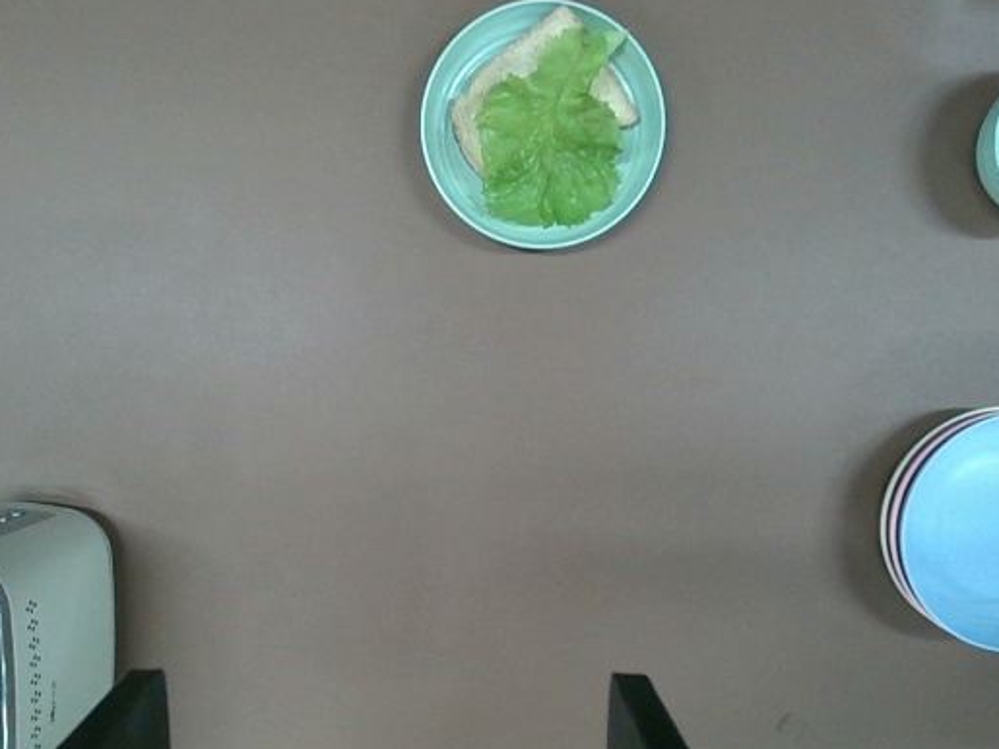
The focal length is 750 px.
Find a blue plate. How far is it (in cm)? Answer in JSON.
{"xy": [974, 528], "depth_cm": 63.9}
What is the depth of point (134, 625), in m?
0.67
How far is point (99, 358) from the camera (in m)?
0.65
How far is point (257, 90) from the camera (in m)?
0.63
